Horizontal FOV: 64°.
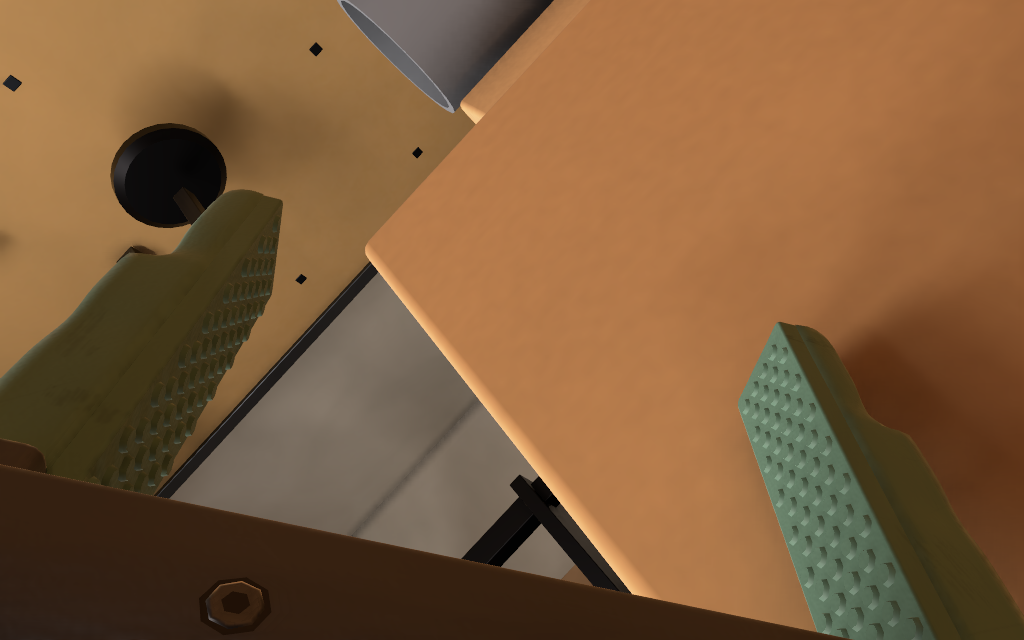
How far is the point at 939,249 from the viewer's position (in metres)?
0.161

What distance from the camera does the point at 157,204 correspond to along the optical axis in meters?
1.659

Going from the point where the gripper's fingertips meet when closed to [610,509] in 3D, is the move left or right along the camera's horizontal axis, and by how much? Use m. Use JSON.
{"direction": "right", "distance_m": 0.019}

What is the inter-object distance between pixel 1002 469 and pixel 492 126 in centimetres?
21.6

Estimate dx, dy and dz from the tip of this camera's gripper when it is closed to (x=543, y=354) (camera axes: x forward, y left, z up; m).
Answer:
(0.064, -0.006, -0.011)

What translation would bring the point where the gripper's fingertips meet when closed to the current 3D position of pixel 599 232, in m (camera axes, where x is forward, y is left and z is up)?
(0.078, -0.022, 0.022)

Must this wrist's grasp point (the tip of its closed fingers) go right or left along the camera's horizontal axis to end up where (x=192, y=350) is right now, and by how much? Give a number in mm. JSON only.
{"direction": "left", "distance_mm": 44}

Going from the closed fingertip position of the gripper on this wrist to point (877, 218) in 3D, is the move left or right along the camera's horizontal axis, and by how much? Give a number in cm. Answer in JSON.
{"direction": "right", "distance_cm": 7.5}

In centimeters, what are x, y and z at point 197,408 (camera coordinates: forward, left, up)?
(11.8, 4.5, -1.3)

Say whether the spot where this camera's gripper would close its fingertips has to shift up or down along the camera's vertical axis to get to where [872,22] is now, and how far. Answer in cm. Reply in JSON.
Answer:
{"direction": "up", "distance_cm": 7.3}

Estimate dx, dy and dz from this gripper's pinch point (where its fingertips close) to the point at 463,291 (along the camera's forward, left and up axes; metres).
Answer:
(0.104, 0.017, 0.006)

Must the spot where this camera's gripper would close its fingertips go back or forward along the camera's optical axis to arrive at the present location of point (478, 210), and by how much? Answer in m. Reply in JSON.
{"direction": "forward", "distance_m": 0.125}

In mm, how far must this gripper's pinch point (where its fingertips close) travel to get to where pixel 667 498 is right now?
51

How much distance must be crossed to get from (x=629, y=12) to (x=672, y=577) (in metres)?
0.205

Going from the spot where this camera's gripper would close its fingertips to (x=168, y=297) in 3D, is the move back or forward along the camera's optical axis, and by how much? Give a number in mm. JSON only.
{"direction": "back", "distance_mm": 45}

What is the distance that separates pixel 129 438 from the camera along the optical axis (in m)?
0.089

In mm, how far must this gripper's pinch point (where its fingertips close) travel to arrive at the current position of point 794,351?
48

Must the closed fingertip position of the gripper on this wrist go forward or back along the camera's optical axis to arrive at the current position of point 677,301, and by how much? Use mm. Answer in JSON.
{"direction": "forward", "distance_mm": 44}

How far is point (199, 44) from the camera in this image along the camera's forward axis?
1.694m

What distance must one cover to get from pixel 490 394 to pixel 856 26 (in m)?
0.135
